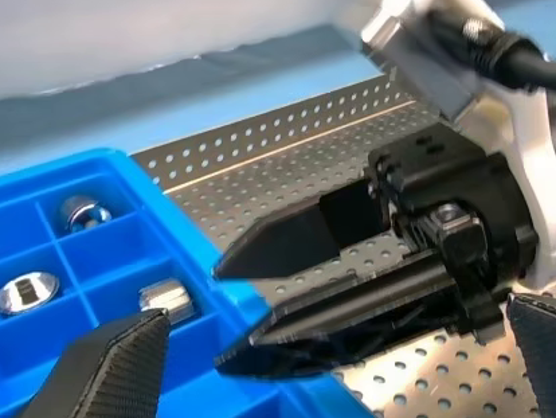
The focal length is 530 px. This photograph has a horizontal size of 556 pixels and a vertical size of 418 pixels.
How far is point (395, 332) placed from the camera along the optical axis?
0.152 m

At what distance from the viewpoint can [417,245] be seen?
171mm

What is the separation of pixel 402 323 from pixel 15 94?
21.67 inches

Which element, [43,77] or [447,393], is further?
[43,77]

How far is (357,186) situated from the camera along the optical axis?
196 millimetres

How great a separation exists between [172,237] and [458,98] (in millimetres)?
166

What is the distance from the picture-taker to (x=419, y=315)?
0.151 m

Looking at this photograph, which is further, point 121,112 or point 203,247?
point 121,112

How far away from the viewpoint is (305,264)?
0.209m

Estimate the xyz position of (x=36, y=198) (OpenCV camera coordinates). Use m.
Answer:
(-0.145, -0.006, 0.322)

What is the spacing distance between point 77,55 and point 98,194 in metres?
0.345

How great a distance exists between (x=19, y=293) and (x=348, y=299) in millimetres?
197

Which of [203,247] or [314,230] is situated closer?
[314,230]

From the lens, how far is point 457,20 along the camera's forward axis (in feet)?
0.441

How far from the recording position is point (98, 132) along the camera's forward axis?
1.704ft

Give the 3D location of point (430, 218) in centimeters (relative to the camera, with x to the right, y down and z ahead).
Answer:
(4.5, 0.3, 15.6)

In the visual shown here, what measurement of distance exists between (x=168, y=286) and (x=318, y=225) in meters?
0.097

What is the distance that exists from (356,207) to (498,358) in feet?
0.454

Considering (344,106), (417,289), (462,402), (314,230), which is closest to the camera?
(417,289)

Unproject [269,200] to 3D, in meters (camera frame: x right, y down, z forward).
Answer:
(-0.007, -0.006, 0.433)

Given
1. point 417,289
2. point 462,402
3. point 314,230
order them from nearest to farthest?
1. point 417,289
2. point 314,230
3. point 462,402

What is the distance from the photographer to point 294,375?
0.530 ft

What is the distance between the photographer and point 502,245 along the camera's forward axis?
5.88 inches
